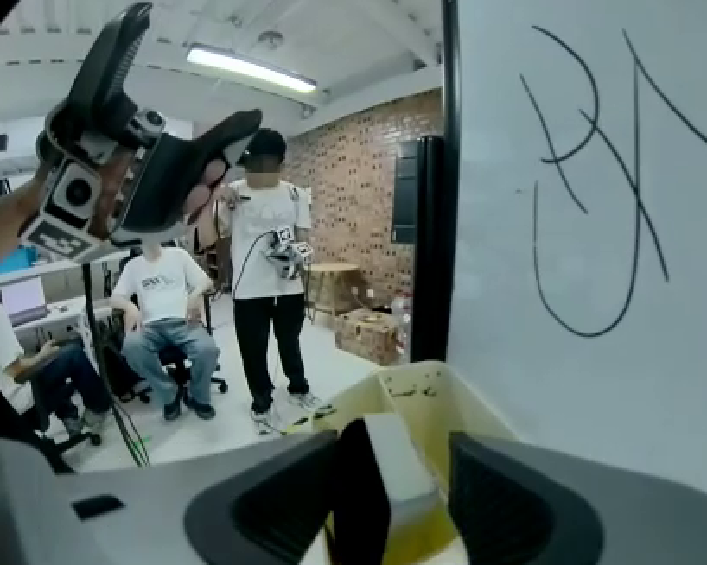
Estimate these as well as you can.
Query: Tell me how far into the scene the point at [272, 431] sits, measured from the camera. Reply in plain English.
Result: The point at [272, 431] is at a depth of 1.371 m.
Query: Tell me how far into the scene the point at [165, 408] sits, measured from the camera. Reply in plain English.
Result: The point at [165, 408] is at a depth of 1.502 m.
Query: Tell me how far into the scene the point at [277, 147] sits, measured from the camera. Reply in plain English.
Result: The point at [277, 147] is at a depth of 1.188 m.
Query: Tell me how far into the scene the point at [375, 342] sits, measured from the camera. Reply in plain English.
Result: The point at [375, 342] is at a depth of 2.040 m.
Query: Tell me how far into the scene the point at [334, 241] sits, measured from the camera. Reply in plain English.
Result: The point at [334, 241] is at a depth of 3.213 m.
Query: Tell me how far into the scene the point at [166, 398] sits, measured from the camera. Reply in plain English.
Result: The point at [166, 398] is at a depth of 1.495 m.
